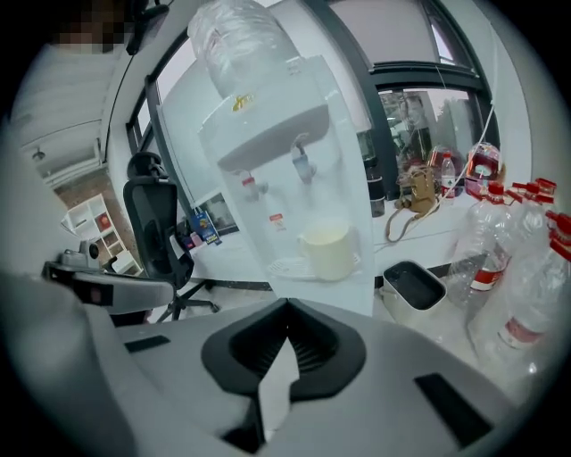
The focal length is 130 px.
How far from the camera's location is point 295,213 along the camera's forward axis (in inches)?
11.49

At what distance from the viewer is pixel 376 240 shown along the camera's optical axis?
51.6 cm

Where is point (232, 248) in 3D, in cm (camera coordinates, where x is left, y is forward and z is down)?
(35.9, 82.3, 11.5)

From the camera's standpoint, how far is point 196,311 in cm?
90.1

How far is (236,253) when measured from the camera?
82.1 cm

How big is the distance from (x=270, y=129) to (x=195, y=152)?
121.2 cm

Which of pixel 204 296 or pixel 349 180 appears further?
pixel 204 296

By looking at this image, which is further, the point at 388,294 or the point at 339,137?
the point at 388,294

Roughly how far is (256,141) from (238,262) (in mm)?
798

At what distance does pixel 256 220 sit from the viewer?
1.078 ft

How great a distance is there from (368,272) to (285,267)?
0.196 meters

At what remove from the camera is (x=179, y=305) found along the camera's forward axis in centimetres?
80.5

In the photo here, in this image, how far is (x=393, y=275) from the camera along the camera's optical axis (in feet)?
1.596

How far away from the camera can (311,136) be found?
0.203m

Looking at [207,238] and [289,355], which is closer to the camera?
[289,355]

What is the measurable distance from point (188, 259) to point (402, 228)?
1.283m

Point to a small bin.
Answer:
(411, 288)

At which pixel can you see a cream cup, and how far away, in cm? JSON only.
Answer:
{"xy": [326, 250], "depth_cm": 20.7}

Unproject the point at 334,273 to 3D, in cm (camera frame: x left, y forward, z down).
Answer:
(-8.1, 22.5, 7.6)
